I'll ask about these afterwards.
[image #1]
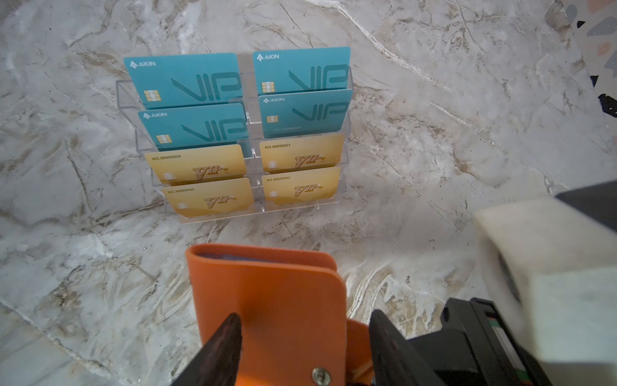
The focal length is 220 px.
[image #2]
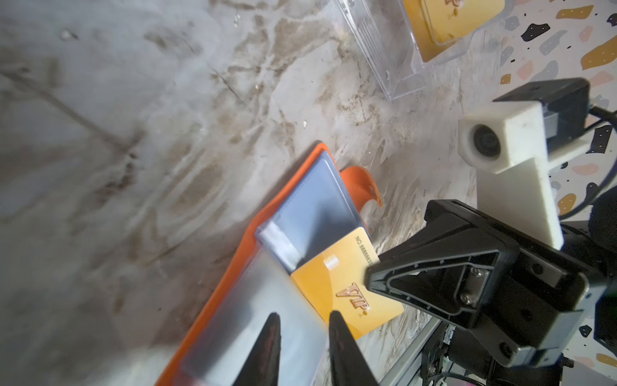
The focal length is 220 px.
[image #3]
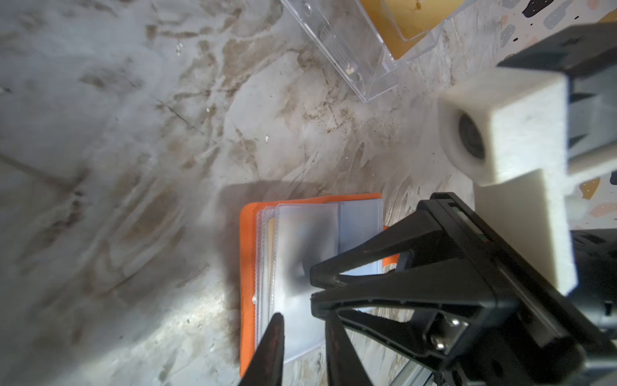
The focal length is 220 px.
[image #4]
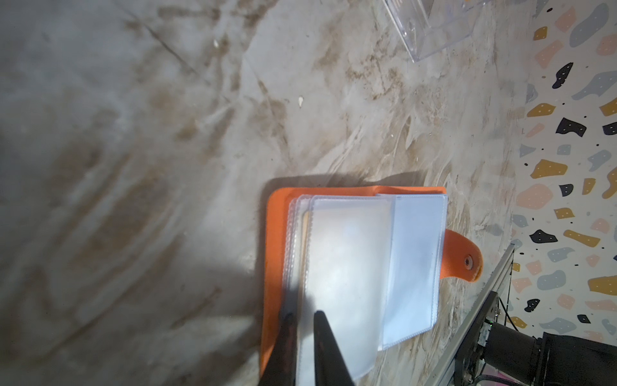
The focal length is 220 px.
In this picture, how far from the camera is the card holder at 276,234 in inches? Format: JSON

{"result_in": 3}

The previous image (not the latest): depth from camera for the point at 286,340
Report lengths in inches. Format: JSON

{"result_in": 6}

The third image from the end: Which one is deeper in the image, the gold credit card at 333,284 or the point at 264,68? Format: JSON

{"result": "gold credit card at 333,284"}

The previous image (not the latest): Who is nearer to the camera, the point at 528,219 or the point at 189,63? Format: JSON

{"result": "point at 528,219"}

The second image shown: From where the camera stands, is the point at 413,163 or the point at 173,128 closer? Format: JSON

{"result": "point at 173,128"}

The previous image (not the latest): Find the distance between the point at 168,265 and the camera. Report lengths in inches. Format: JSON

{"result_in": 4}

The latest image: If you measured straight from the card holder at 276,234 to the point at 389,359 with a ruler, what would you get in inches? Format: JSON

{"result_in": 6}

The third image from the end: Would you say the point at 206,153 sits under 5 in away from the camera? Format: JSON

{"result": true}

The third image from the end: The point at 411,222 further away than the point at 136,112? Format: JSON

{"result": true}

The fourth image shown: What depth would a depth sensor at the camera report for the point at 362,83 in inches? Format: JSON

{"result_in": 5}

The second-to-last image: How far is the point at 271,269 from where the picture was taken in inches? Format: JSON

{"result_in": 5}

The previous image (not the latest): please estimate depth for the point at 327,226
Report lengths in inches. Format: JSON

{"result_in": 6}

